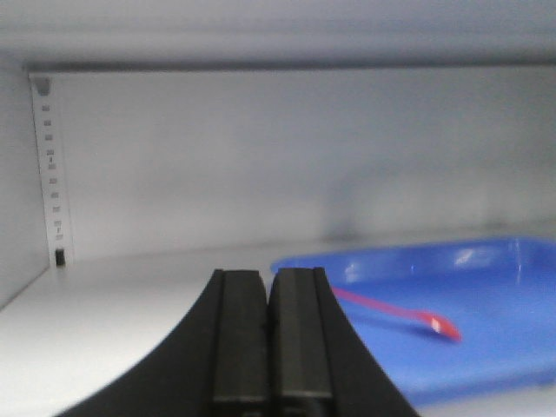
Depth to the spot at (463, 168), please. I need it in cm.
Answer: 69.3 centimeters.
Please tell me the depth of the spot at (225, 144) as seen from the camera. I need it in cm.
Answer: 61.7 centimeters.
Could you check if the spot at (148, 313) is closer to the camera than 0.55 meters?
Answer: Yes.
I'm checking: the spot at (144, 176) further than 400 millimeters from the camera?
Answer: Yes.
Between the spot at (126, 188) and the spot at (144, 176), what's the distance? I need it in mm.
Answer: 30 millimeters.
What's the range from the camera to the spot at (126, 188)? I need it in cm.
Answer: 59.8 centimeters.
